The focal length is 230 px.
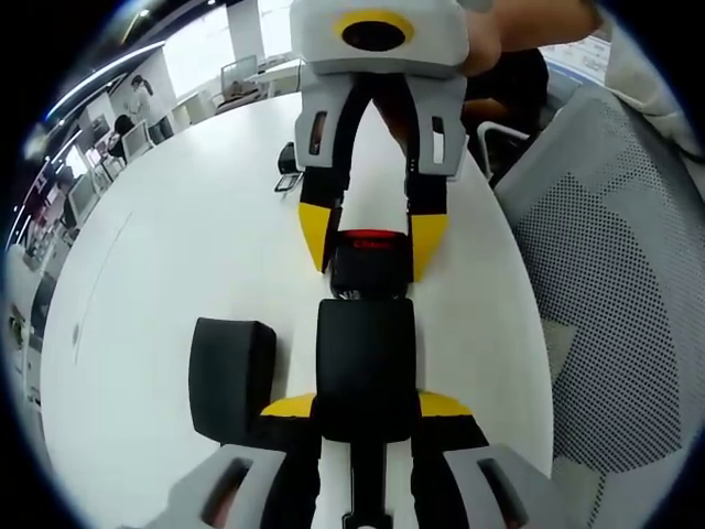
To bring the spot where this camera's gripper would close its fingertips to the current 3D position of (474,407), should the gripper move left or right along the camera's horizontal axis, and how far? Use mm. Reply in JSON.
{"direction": "right", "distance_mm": 65}

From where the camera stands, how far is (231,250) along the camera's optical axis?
0.595ft

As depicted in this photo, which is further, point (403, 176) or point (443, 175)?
point (403, 176)

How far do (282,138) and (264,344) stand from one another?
1.001ft

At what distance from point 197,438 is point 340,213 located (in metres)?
0.190

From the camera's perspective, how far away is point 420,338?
141mm

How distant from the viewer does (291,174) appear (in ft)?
0.738

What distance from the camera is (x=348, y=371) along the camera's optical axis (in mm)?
97

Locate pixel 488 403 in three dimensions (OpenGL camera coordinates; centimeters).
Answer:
(7.9, -7.7, -11.6)

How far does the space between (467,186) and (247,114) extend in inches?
19.95

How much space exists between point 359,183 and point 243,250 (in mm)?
126

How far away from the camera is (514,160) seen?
0.184 meters

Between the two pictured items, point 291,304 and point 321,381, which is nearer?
point 321,381

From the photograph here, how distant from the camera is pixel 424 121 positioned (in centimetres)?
10.1

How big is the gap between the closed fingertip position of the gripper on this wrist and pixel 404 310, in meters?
0.047

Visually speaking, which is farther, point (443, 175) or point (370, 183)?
point (370, 183)

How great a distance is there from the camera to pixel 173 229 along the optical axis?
20.5 cm

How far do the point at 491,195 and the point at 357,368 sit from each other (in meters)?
0.219

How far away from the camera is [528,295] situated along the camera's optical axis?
15.1 cm

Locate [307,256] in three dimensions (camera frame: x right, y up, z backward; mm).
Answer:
(-41, 18, -174)

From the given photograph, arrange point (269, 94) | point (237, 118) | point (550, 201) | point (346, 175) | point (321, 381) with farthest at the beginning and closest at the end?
point (269, 94) → point (237, 118) → point (550, 201) → point (346, 175) → point (321, 381)

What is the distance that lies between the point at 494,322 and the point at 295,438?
0.461 ft

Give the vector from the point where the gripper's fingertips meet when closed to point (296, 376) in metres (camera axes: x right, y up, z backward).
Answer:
(-0.043, 0.000, -0.015)

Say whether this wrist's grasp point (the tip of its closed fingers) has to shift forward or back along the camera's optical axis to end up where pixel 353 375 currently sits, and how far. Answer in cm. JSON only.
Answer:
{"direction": "back", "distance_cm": 1.9}

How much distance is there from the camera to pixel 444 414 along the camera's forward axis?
80 millimetres

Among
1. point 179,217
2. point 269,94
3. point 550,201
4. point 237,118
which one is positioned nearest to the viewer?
point 550,201

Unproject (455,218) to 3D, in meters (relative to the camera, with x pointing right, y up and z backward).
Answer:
(0.083, 0.055, -0.191)
